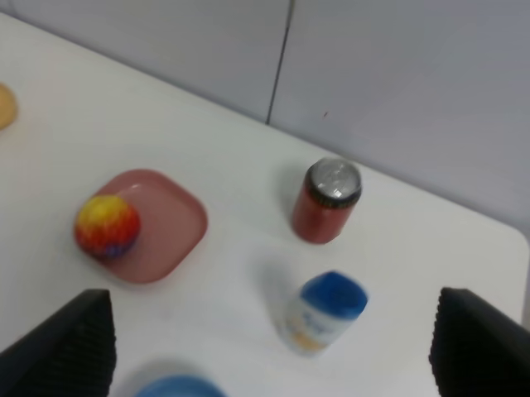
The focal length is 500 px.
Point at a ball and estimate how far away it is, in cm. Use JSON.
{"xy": [108, 222], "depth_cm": 52.4}
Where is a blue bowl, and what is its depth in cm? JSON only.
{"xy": [175, 385], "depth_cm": 47.0}
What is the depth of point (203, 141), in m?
0.665
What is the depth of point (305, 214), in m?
0.574
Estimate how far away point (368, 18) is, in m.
0.503
